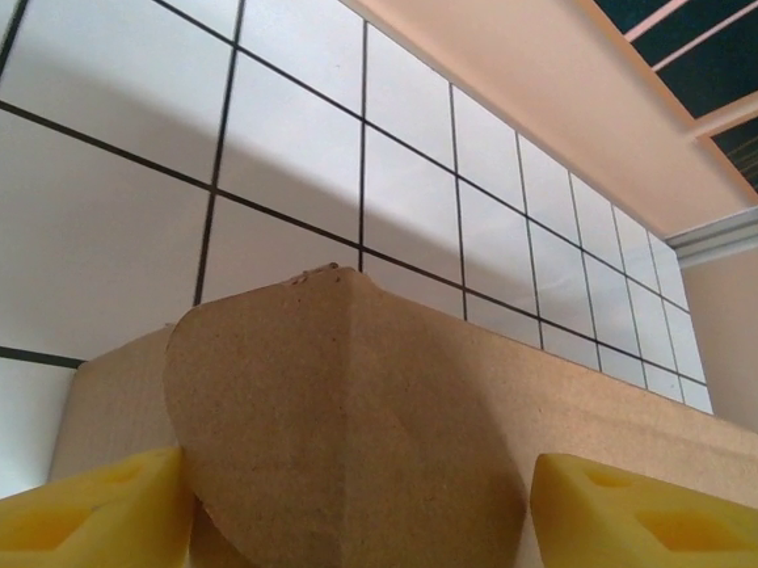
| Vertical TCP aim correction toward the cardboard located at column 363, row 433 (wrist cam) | up |
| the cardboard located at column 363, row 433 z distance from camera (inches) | 3.0 |
